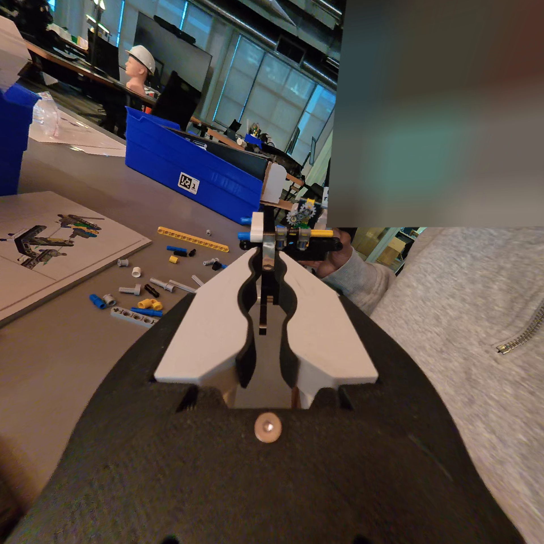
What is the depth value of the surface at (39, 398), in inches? Its depth is about 4.7 inches.
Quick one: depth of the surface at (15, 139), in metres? Depth: 0.207 metres.
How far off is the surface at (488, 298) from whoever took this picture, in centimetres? Roughly 20.3 centimetres from the viewpoint.
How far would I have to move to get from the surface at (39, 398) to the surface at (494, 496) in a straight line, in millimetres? Just about 266 millimetres.
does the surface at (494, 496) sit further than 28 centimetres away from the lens No.
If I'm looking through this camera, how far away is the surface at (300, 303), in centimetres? Around 9.1 centimetres.
